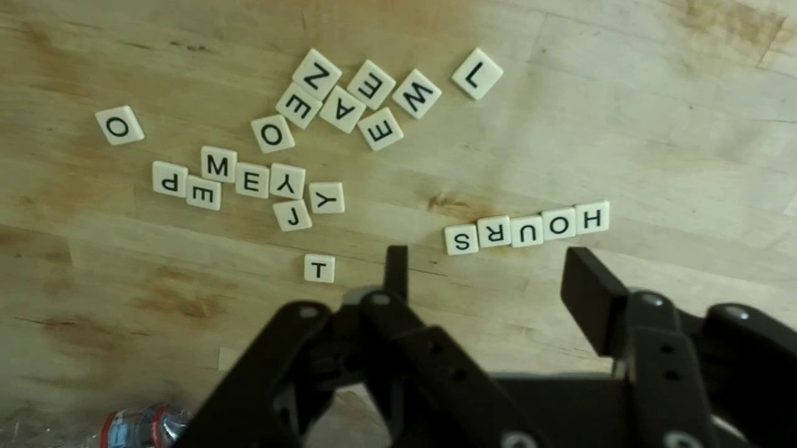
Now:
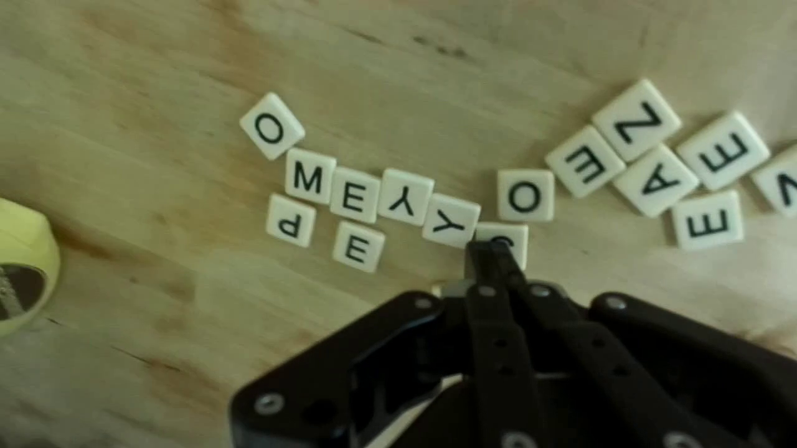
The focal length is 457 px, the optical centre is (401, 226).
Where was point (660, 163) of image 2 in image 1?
[339, 98]
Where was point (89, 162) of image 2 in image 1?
out of view
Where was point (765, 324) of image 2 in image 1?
[444, 190]
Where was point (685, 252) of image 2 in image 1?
[377, 151]
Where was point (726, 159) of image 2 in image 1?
[373, 89]
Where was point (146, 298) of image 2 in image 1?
[32, 269]
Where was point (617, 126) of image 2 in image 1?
[306, 79]
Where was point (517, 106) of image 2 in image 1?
[248, 76]
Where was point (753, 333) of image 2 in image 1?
[439, 197]
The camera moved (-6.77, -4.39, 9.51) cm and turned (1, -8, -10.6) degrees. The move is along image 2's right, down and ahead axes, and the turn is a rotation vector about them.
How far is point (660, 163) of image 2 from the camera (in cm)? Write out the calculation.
In image 1: (339, 98)
Lens distortion: small
Without the rotation = (339, 98) rotated by (-1, 8, 10.6) degrees = (427, 104)
Parallax in x = 427 - 660 = -233 px
Pixels from centre = 427 - 401 = 26 px
Depth = (focal length · move right - pixels from centre · move ahead) / parallax = (457 · (-6.77) - 26 · 9.51) / (-233) = (-3093.89 - 247.26) / (-233) = -3341.15 / (-233) = 14.3 cm
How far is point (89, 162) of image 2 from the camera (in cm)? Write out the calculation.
In image 1: out of view, so can't triangulate
Depth ≈ 20.0 cm
